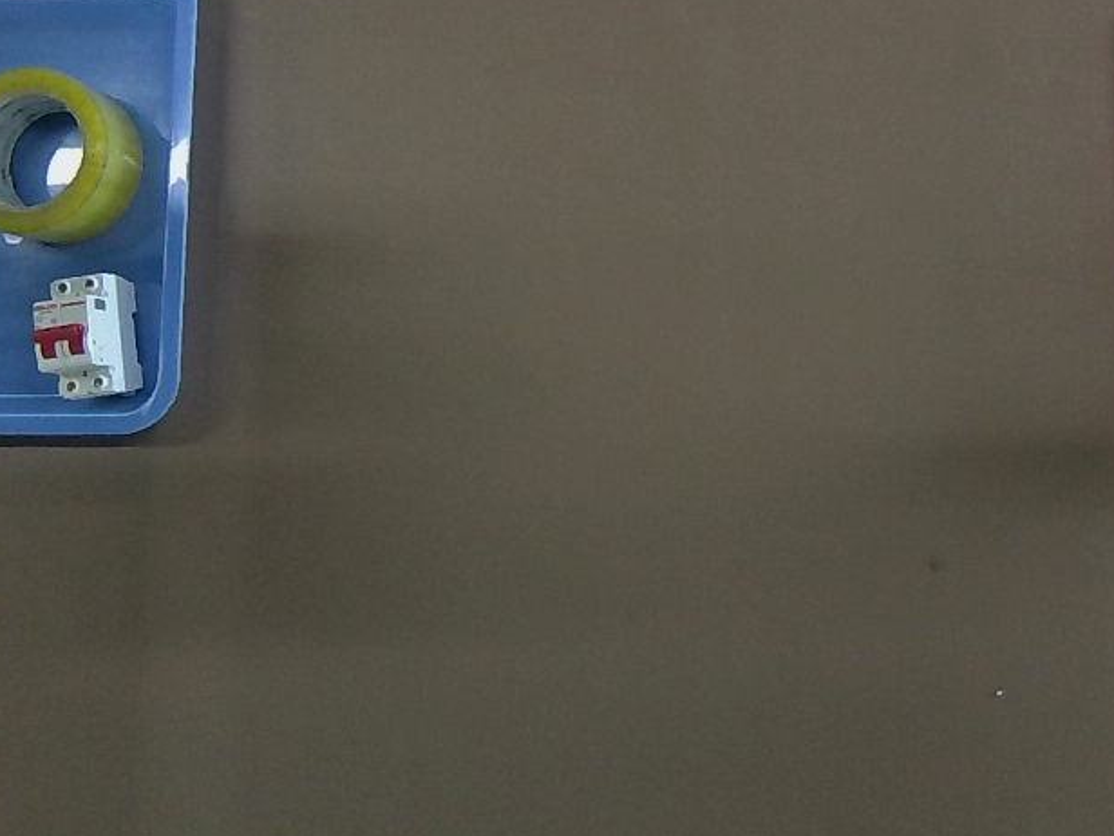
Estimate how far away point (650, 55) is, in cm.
87.5
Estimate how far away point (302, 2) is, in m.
0.88
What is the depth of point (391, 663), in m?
0.83
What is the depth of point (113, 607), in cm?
81.9
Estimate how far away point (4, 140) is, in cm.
83.2
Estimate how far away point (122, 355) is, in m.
0.80
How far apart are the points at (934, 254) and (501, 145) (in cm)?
31.1
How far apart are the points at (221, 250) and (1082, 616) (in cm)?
63.7
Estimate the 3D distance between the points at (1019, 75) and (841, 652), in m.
0.42
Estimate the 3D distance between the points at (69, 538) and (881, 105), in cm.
62.7
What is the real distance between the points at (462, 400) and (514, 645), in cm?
16.7
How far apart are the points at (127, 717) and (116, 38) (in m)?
0.46
